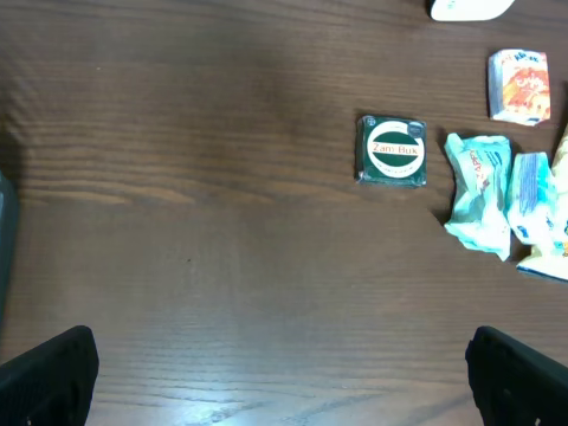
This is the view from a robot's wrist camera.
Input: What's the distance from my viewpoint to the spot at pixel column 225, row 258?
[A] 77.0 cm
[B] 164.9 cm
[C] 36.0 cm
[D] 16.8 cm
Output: C
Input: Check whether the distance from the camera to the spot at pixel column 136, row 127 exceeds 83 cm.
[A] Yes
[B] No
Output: B
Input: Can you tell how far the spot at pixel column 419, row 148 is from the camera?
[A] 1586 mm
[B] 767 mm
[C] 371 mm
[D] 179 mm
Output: C
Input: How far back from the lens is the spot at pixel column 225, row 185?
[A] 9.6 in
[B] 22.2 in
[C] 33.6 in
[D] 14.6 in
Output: D
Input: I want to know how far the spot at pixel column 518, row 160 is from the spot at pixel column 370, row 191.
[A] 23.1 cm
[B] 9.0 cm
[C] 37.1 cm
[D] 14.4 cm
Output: D
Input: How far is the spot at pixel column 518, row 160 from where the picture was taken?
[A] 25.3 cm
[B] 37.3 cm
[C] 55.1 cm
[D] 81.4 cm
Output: B
